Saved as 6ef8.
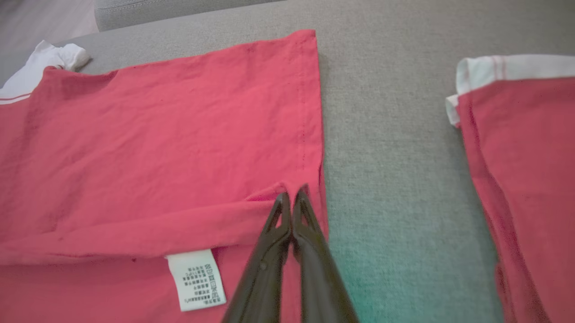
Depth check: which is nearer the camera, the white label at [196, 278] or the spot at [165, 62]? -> the white label at [196, 278]
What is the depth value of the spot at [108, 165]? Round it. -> 7 inches
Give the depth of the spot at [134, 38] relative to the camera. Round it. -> 11 inches
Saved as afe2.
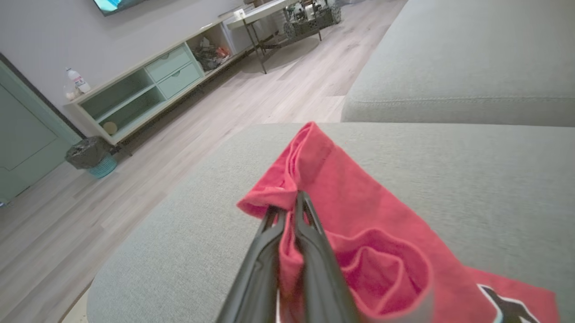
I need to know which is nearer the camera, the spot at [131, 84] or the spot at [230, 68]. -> the spot at [131, 84]
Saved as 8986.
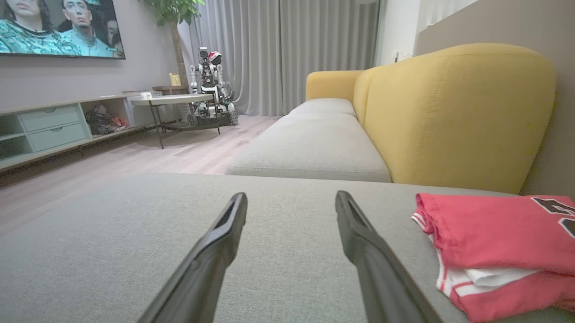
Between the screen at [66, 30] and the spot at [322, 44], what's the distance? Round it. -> 118 inches
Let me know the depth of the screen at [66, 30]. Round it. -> 78 inches
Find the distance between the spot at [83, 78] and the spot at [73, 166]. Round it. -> 40 inches
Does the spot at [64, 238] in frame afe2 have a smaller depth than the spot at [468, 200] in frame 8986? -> no
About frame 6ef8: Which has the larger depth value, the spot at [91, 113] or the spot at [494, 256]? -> the spot at [91, 113]
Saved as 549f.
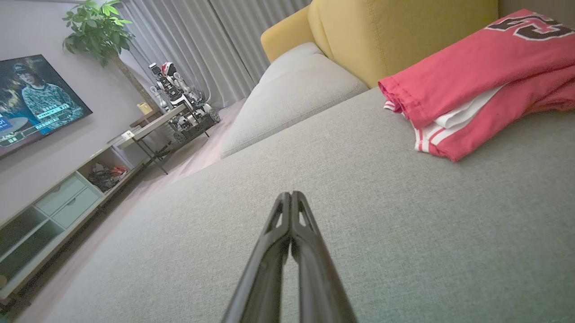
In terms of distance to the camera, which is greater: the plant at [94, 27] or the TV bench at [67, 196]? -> the plant
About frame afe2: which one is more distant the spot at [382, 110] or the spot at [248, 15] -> the spot at [248, 15]
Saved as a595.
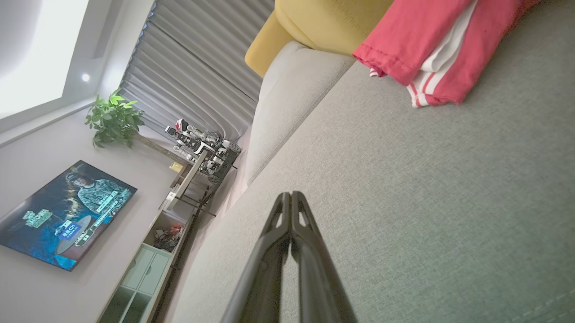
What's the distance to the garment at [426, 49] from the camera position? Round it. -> 9 inches
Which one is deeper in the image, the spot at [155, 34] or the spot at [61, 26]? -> the spot at [155, 34]
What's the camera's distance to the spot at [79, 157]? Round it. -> 108 inches
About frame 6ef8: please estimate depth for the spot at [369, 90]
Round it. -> 7 inches
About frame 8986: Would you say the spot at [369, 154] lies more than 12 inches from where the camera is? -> yes
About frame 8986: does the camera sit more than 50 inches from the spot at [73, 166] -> yes
